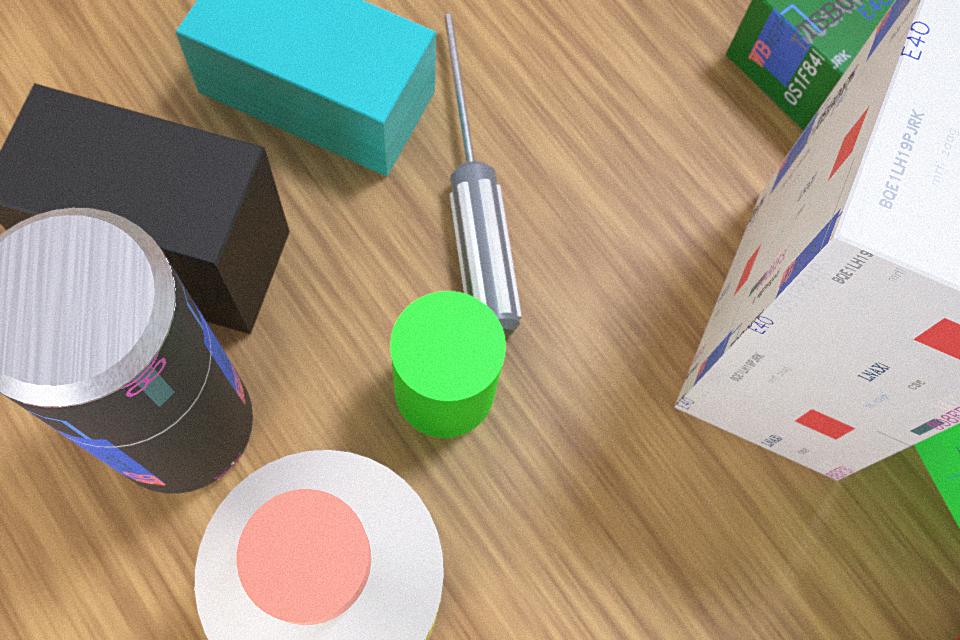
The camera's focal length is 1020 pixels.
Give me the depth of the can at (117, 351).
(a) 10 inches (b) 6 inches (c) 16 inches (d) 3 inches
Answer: a
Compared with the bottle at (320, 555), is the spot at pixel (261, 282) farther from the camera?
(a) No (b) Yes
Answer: b
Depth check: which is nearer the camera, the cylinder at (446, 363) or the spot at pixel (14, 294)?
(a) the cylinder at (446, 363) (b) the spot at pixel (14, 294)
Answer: b
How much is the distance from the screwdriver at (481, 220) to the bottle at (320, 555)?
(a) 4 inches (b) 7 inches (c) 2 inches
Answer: b
